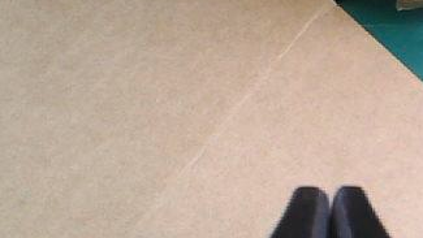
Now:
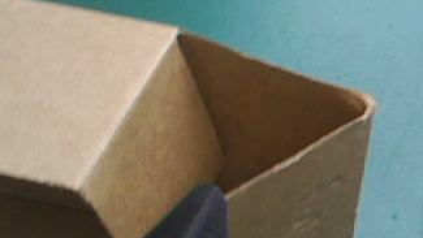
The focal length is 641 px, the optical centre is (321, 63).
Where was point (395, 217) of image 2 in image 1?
out of view
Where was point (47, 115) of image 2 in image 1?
out of view
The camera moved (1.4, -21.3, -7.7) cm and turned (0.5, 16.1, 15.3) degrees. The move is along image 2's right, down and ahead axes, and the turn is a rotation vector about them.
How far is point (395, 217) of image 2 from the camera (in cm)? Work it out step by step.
In image 1: out of view, so can't triangulate
Depth by eye ≈ 45.3 cm
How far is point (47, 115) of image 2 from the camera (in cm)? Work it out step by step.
In image 1: out of view, so can't triangulate
Depth by eye ≈ 27.2 cm
